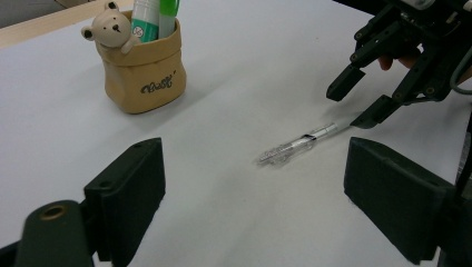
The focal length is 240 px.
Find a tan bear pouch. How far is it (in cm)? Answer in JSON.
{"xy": [145, 72], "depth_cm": 22.0}
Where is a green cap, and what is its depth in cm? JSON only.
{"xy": [170, 12], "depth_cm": 20.9}
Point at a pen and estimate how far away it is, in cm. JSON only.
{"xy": [277, 156], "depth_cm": 23.1}
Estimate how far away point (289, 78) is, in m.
0.314
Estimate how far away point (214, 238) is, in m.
0.183
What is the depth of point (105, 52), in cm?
20.1
